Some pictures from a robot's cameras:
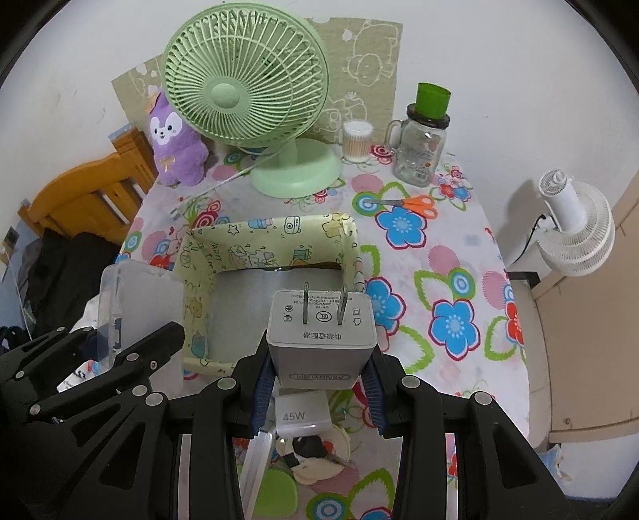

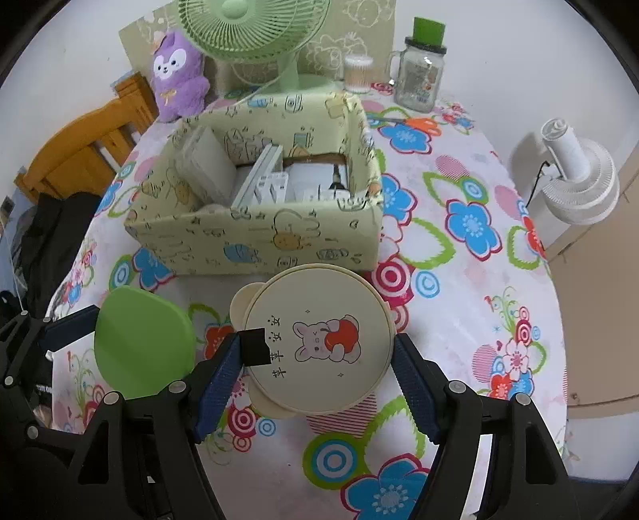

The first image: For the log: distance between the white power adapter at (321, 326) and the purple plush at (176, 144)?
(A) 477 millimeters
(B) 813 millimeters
A
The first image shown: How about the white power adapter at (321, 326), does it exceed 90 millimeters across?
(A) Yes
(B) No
B
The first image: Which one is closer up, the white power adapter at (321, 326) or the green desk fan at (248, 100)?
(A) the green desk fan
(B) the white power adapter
B
